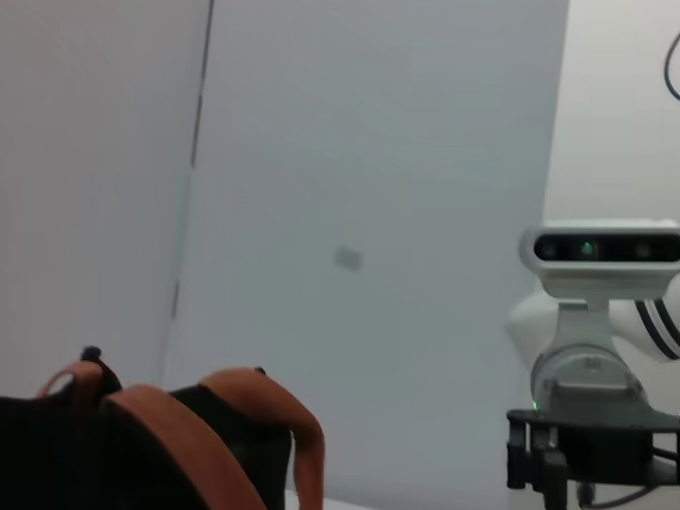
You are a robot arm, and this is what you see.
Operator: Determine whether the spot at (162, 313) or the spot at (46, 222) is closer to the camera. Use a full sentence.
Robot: Between the spot at (162, 313) and the spot at (46, 222), the one closer to the camera is the spot at (46, 222).
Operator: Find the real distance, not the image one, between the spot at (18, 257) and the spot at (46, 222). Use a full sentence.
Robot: In the real scene, the spot at (18, 257) and the spot at (46, 222) are separated by 4.4 cm, point to point.
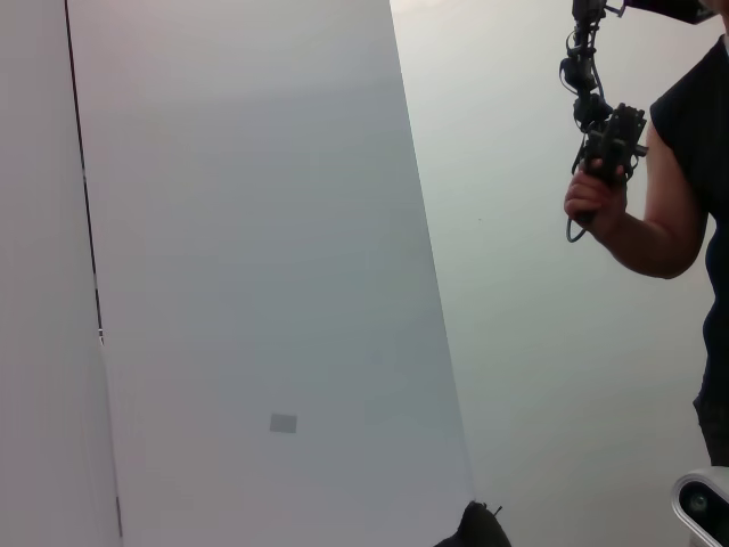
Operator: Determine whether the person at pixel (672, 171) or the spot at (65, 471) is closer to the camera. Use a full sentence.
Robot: Between the person at pixel (672, 171) and the spot at (65, 471), the one closer to the camera is the spot at (65, 471).
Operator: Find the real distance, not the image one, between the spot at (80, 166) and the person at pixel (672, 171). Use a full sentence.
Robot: In the real scene, the spot at (80, 166) and the person at pixel (672, 171) are separated by 86.4 cm, point to point.
